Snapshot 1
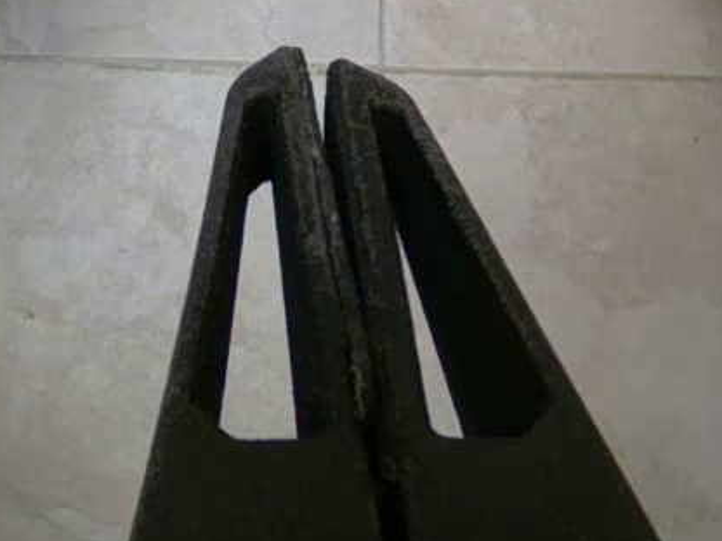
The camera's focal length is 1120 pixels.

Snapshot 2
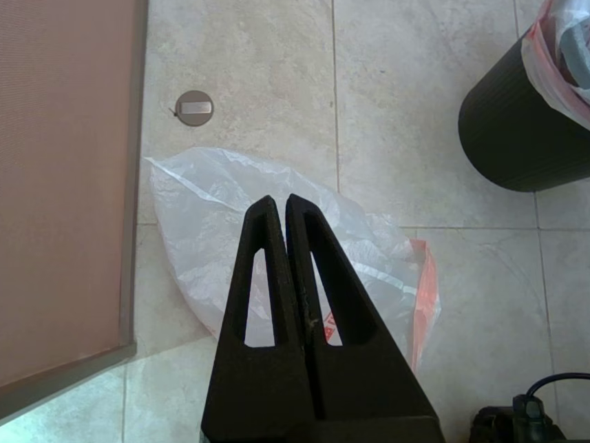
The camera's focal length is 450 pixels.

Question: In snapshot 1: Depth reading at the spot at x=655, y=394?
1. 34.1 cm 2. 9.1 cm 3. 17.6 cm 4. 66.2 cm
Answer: 4

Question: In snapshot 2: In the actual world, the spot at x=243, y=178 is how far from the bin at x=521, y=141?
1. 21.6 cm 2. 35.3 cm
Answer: 2

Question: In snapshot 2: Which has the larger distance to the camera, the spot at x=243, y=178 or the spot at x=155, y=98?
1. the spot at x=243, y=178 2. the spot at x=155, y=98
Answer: 2

